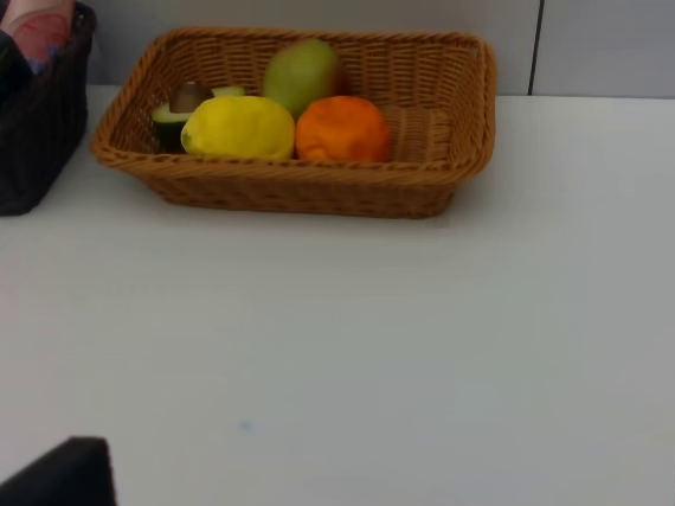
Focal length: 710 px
How far is it, along the gripper's heading, from the fingertips to the orange seen at (340, 127)? Report lengths in inches.
17.3
Which way, and how far, should the hand shift sideways to be centered on the orange seen at (340, 127)? Report lengths in inches. Count right as positive.
-1.2
